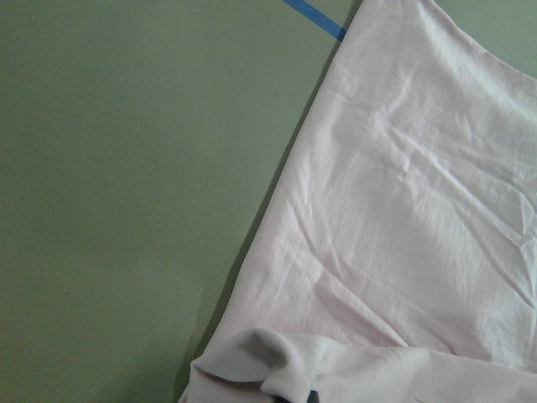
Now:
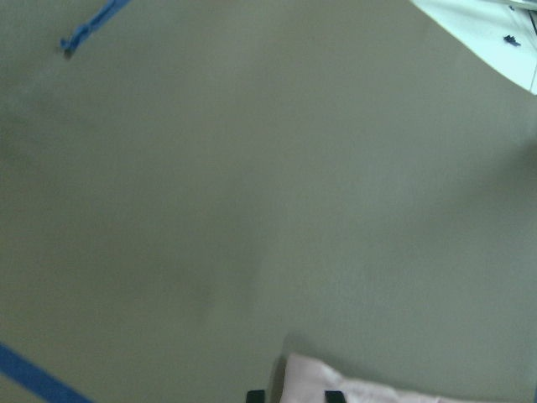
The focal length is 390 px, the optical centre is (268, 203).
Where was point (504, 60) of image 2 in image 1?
out of view
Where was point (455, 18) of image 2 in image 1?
out of view
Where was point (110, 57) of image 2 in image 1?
out of view
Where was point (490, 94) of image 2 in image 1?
out of view
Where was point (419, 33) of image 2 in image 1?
out of view
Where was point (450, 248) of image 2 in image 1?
out of view
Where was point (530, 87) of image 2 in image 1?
out of view
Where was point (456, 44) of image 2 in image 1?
out of view
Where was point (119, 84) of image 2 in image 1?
out of view
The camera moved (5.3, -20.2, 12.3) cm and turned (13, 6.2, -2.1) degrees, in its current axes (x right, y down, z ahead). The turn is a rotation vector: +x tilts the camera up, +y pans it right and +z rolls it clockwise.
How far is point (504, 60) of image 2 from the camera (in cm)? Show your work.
Same point in image 1: out of view, so can't triangulate
Estimated depth ≈ 57.6 cm
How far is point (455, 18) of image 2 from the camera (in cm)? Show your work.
Same point in image 1: out of view, so can't triangulate
Estimated depth ≈ 56.7 cm
